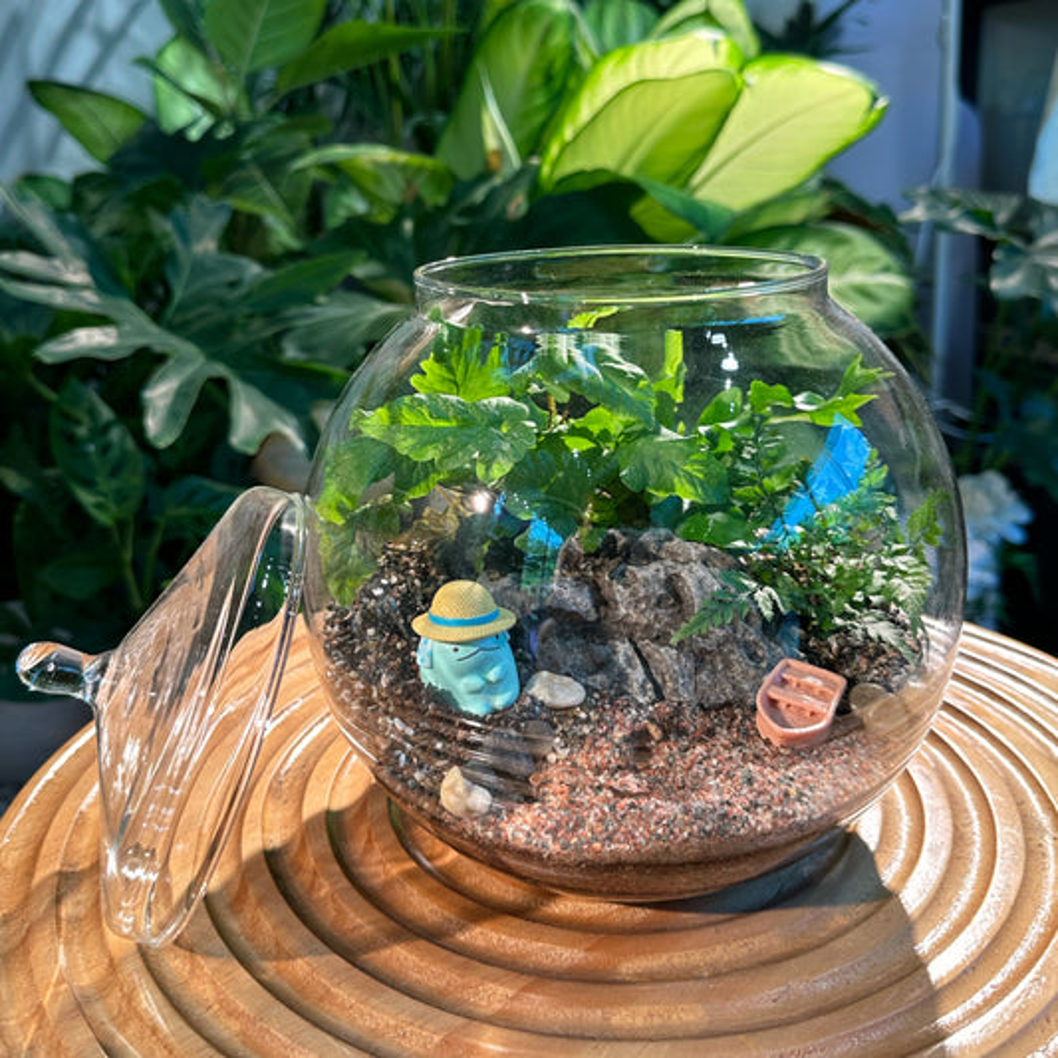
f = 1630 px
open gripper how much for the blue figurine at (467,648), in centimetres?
3 cm
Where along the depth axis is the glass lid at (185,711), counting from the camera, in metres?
0.50 m
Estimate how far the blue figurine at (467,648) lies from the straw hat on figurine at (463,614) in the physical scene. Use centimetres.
1 cm
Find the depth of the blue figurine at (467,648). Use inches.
19 in
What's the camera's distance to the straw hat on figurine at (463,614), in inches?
19 in
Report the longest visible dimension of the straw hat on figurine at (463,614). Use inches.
1 in
